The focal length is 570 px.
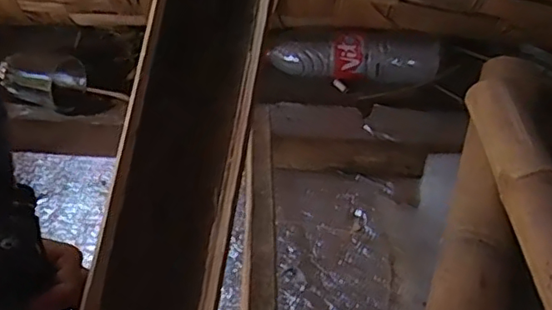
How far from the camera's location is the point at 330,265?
555mm

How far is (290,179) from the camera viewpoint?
0.61m

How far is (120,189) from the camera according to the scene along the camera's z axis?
29.0 centimetres

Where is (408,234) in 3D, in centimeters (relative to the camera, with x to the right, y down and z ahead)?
(13.3, 7.9, 56.7)

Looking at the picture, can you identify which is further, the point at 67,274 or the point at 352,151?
the point at 352,151

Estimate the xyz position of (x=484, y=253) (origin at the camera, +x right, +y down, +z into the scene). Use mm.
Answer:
(175, 83, 478)

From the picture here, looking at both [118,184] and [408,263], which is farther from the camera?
[408,263]

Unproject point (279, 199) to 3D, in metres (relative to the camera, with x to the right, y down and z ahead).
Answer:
(0.004, 0.047, 0.598)

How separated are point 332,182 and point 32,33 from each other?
525mm

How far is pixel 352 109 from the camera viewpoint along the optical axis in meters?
0.69

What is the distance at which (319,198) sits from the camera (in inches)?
23.72

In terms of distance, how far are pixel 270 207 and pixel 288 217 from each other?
4.55 inches

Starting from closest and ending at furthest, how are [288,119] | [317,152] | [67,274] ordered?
[67,274], [317,152], [288,119]

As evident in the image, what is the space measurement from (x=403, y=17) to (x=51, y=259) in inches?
19.65

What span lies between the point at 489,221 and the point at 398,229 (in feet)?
0.32

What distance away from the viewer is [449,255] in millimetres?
491

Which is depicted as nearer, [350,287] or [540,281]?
[540,281]

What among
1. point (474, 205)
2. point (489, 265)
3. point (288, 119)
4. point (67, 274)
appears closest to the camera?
point (67, 274)

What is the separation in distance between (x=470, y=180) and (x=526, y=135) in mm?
72

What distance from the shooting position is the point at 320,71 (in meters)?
0.70

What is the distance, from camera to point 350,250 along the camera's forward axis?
1.847ft

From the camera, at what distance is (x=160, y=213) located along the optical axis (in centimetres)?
32.1

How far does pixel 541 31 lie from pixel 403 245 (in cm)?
31.3
